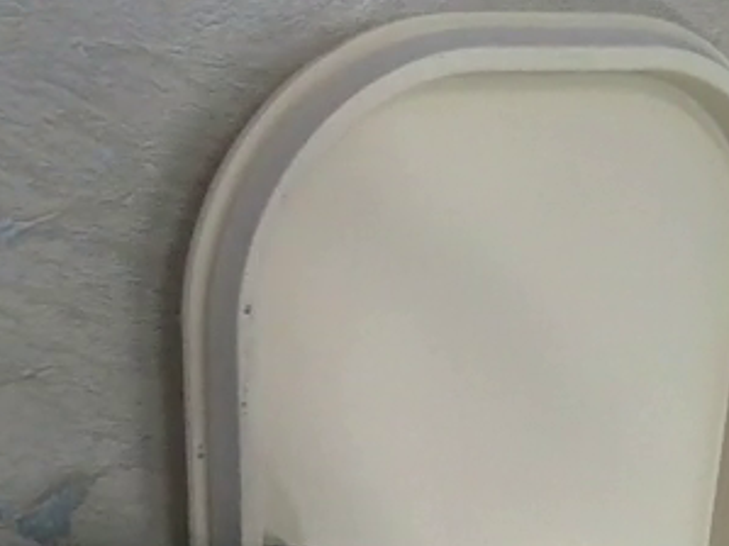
In this image, the depth of pixel <79, 110> is roughly 0.130 m.
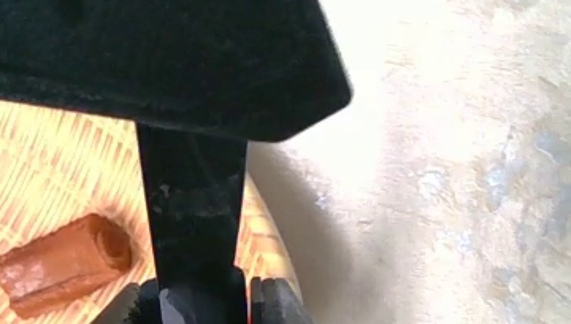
In this image, the depth of pixel <216, 104> is roughly 0.075 m.
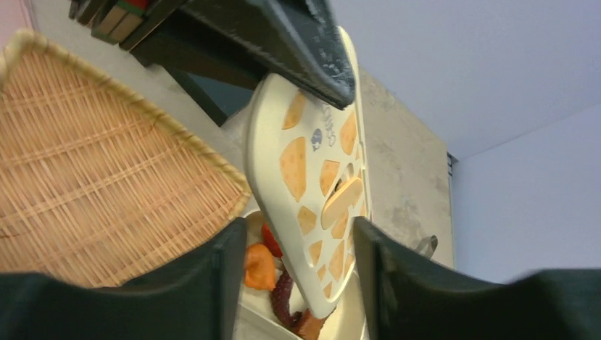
In this image, the depth of pixel <58, 16> is roughly 0.322 m.
